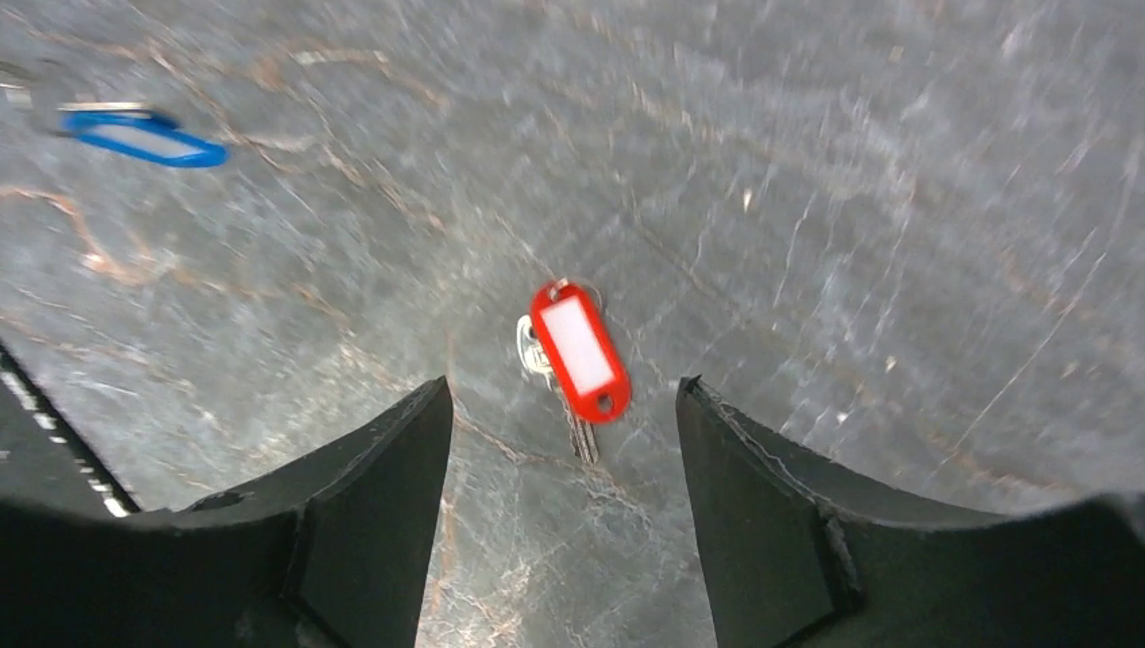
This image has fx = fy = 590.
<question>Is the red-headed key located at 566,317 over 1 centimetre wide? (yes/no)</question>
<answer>Yes</answer>
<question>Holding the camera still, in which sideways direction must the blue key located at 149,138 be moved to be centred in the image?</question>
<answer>Right</answer>
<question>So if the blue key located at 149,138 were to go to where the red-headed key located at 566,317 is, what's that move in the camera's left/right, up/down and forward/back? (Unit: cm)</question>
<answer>15.4 centimetres right, 6.7 centimetres down and 2.3 centimetres back</answer>
